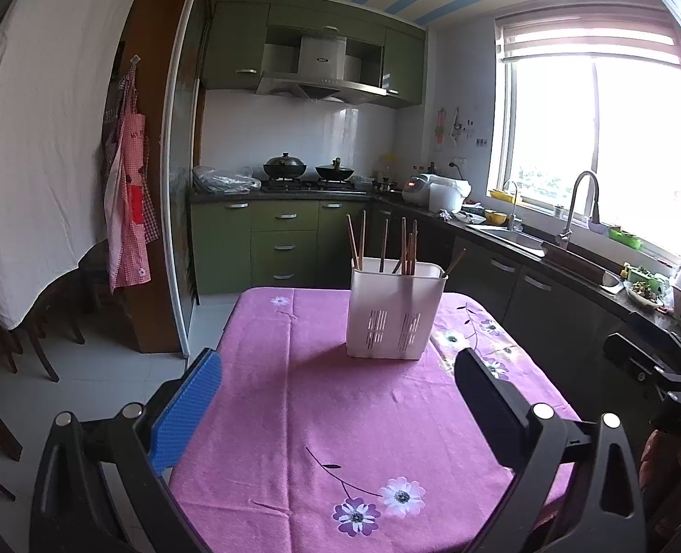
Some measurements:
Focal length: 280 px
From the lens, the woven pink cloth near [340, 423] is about 33.7 centimetres away.
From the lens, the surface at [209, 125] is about 187.1 centimetres away.
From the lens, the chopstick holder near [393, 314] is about 43.1 centimetres away.
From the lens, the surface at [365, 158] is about 245.7 centimetres away.
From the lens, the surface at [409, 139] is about 225.9 centimetres away.
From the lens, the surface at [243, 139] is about 201.8 centimetres away.
